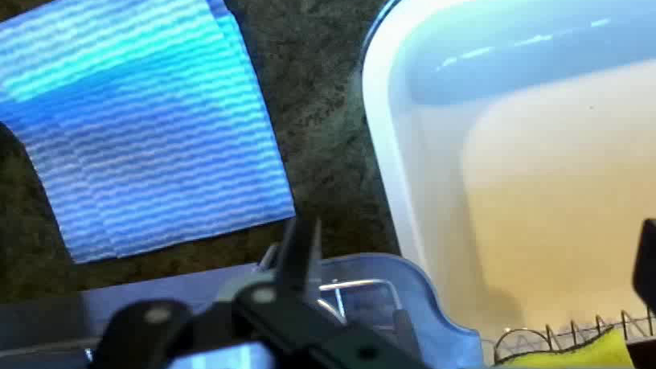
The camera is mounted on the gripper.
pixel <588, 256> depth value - 60.0 cm.
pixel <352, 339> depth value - 9.5 cm.
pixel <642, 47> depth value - 54.2 cm.
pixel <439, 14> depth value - 35.0 cm.
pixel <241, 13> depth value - 36.5 cm.
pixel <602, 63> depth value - 55.1 cm.
